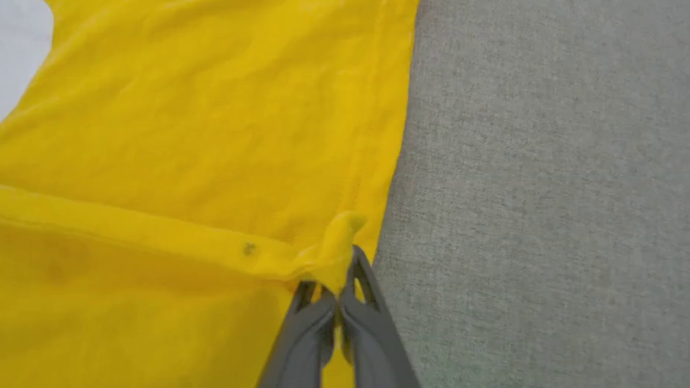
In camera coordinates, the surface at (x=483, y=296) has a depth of 132 mm.
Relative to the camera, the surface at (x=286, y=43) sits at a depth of 152 mm.
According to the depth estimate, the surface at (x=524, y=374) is 125 mm from the camera.
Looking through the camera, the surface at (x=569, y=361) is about 129 mm away.
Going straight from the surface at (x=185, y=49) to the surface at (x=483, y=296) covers 147 mm.
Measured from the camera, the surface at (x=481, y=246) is 138 mm away.
